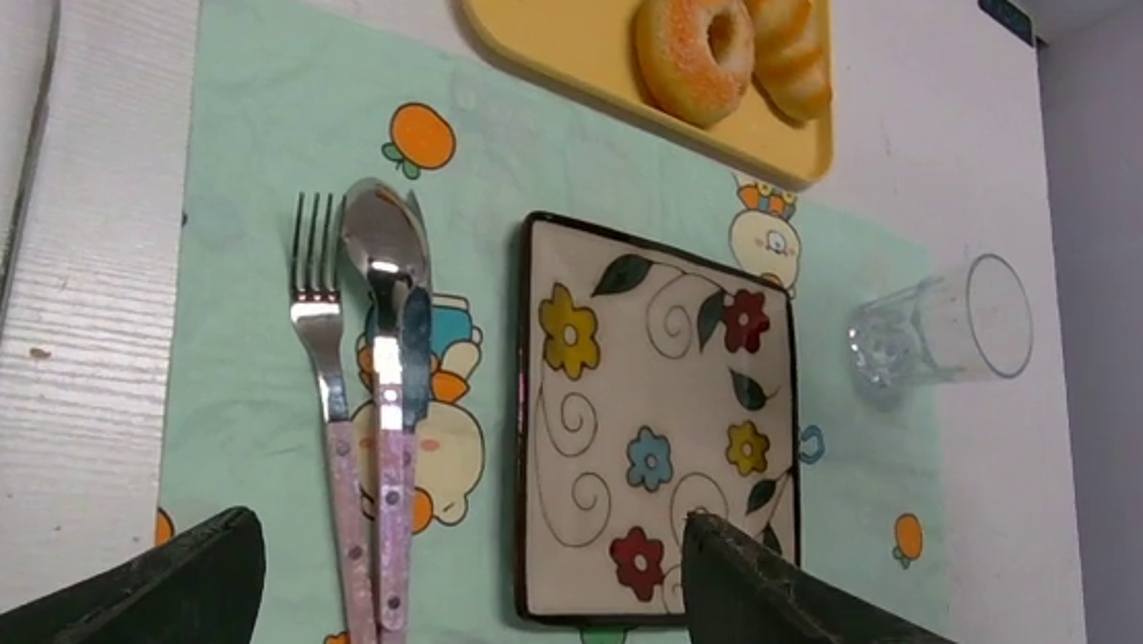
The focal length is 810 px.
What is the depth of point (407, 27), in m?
0.408
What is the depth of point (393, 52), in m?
0.401
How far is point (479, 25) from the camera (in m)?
0.420
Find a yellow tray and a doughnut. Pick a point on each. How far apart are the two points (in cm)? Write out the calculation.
Yellow tray: pixel (562, 29), depth: about 46.3 cm
Doughnut: pixel (694, 38), depth: about 47.0 cm
Gap in the image plane: about 7.8 cm
Depth gap = 47.0 - 46.3 = 0.7 cm
Total distance = sqrt(gap in the image plane^2 + depth gap^2) = sqrt(7.8^2 + 0.7^2) = 7.8 cm
